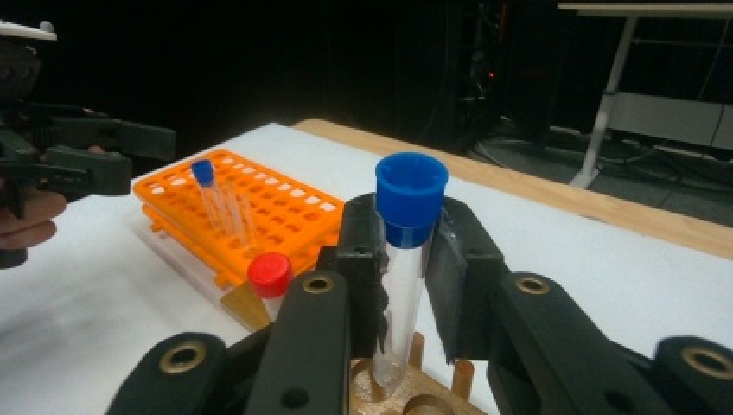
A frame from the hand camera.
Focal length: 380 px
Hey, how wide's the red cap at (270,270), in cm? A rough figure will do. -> It measures about 2 cm.
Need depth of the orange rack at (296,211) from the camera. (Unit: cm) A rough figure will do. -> It's about 38 cm away.
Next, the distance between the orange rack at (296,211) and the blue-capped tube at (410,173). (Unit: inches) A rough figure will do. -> My estimate is 12 in.
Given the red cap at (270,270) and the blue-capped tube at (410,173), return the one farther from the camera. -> The red cap is the farther one.
